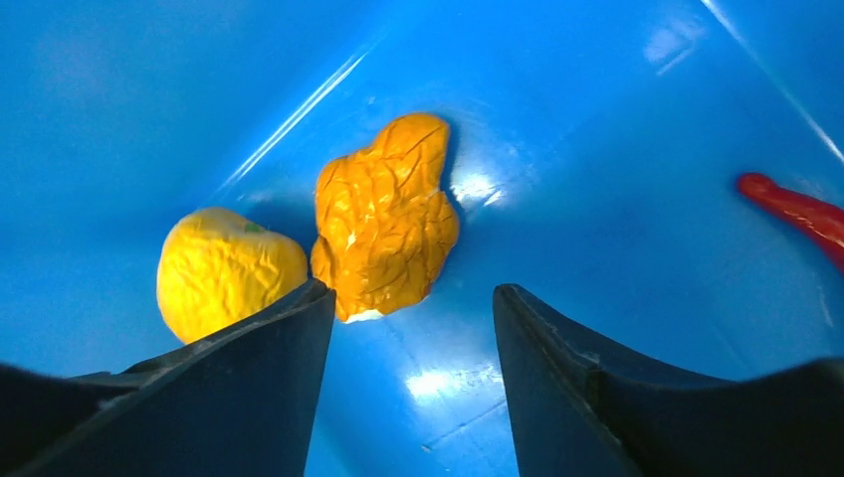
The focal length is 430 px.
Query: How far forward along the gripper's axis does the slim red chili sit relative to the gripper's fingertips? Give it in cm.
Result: 1.6
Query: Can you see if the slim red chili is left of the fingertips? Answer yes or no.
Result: No
